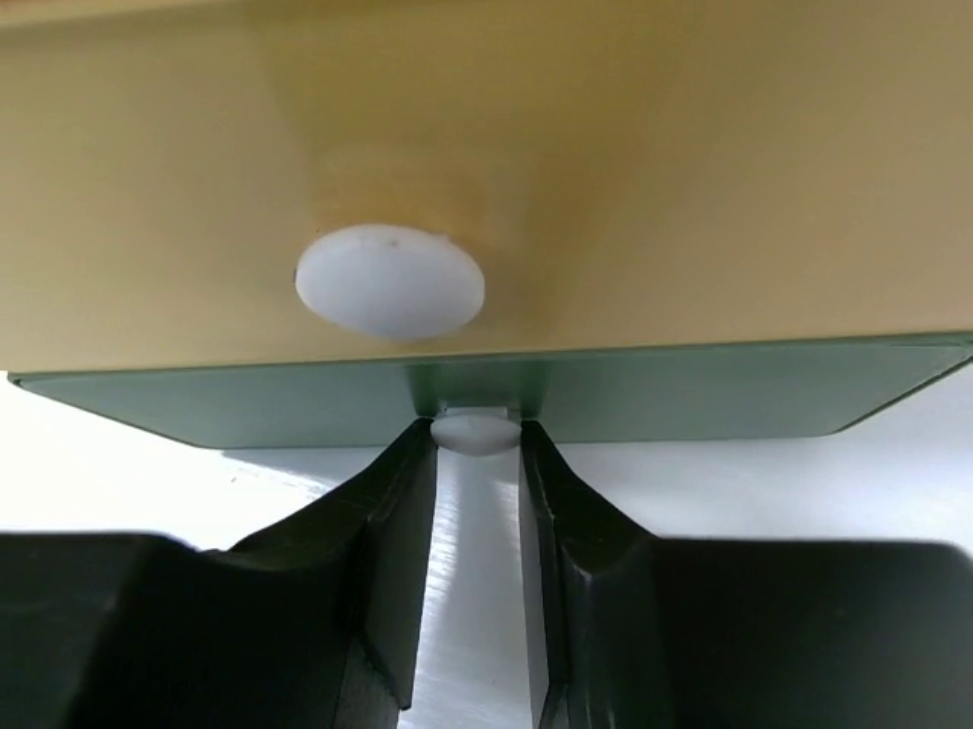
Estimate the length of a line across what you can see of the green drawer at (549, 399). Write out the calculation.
Real size ≈ 18.1 cm
Endpoints: (110, 418), (929, 383)
Apparent size = √((929 − 110)² + (418 − 383)²) = 820 px
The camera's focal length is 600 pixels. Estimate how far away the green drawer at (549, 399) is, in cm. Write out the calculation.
Depth = focal length × real size ÷ apparent size = 600 × 18.1 ÷ 820 = 13.2 cm
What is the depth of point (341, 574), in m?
0.063
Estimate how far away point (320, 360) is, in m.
0.108
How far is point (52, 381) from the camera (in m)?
0.118
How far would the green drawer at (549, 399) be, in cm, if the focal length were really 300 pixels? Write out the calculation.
Depth = focal length × real size ÷ apparent size = 300 × 18.1 ÷ 820 = 6.6 cm
